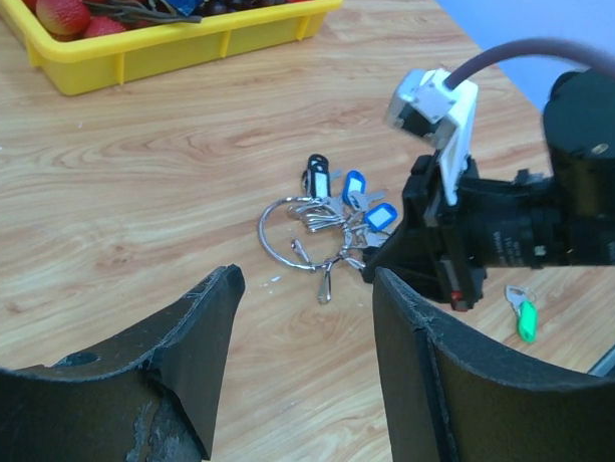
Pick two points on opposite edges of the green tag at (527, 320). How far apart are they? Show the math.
Actual span ~ 4.4 cm
Edge pixels: (527, 300), (527, 342)
Span in pixels = 342 - 300 = 42 px
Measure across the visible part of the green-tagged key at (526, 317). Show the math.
Actual span ~ 5.9 cm
Edge pixels: (515, 286), (534, 340)
Span in pixels = sqrt((534 - 515)**2 + (340 - 286)**2) = 57 px
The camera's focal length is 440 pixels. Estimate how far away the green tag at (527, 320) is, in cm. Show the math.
Depth = focal length * actual span / span in pixels = 440 * 4.4 / 42 = 46.1 cm
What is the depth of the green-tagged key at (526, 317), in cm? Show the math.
Depth = focal length * actual span / span in pixels = 440 * 5.9 / 57 = 45.5 cm
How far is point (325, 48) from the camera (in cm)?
59.0
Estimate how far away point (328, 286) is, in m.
0.38
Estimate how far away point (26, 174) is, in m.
0.34
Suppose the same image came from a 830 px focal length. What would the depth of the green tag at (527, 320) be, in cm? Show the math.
Depth = focal length * actual span / span in pixels = 830 * 4.4 / 42 = 87.0 cm
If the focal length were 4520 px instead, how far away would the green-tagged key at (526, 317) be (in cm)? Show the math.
Depth = focal length * actual span / span in pixels = 4520 * 5.9 / 57 = 467.9 cm
